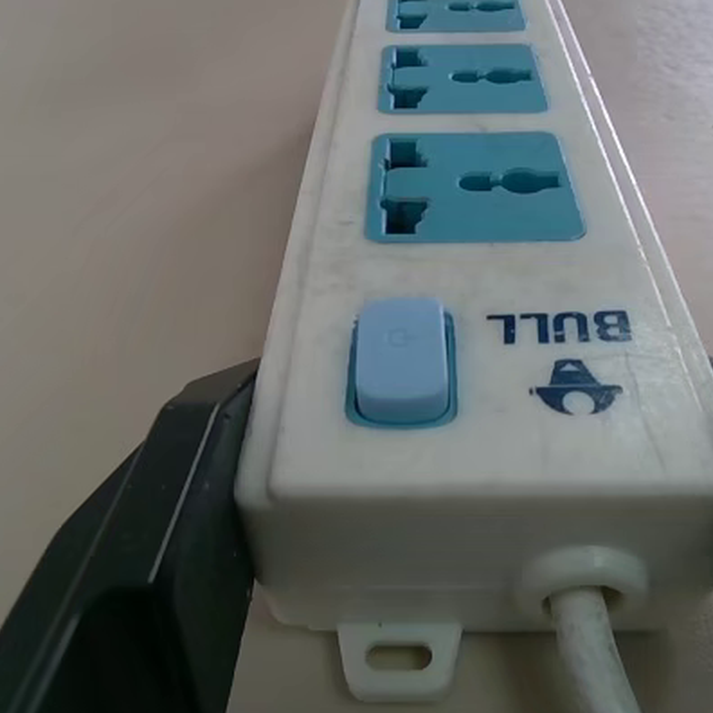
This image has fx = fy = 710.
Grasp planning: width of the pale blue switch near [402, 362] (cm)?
1.2
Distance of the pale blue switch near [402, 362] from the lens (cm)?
8.2
